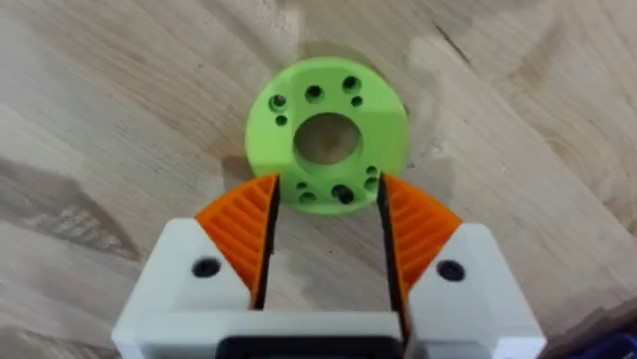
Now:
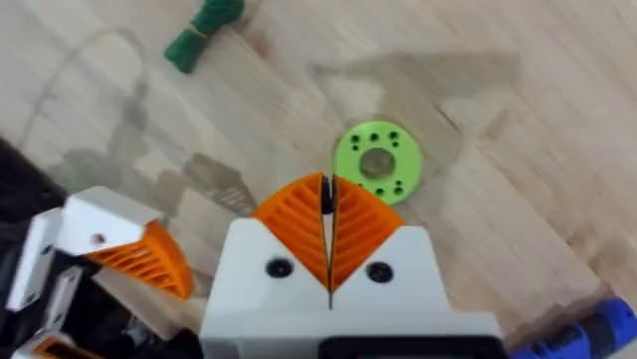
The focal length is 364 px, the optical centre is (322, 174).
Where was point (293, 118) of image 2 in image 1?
[152, 68]
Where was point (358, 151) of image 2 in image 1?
[288, 124]
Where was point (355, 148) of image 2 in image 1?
[282, 119]
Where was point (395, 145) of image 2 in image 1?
[357, 102]
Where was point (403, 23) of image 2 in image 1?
out of view
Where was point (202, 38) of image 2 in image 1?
out of view
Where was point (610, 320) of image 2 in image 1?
out of view
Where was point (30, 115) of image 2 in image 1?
out of view
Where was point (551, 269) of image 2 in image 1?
[600, 266]
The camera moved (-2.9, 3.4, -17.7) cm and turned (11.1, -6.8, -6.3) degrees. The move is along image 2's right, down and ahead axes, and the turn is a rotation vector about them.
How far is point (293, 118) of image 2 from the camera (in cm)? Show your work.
Match in image 1: (152, 68)
Lens distortion: small
With the camera's turn undone = (152, 68) rotated by (-11.1, 6.8, 6.3) degrees = (215, 130)
Parallax in x = 215 - 293 = -78 px
Pixels from centre = 215 - 322 = -107 px
Depth = (focal length * move right - pixels from centre * move ahead) / parallax = (364 * (-2.9) - (-107) * (-17.7)) / (-78) = (-1055.6 - 1893.9) / (-78) = -2949.5 / (-78) = 37.8 cm
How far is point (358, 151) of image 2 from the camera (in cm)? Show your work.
Match in image 1: (288, 124)
Lens distortion: small
With the camera's turn undone = (288, 124) rotated by (-11.1, 6.8, 6.3) degrees = (333, 194)
Parallax in y = 194 - 151 = 43 px
Pixels from centre = 194 - 174 = 20 px
Depth = (focal length * move down - pixels from centre * move ahead) / parallax = (364 * 3.4 - 20 * (-17.7)) / 43 = (1237.6 - (-354)) / 43 = 1591.6 / 43 = 37.0 cm
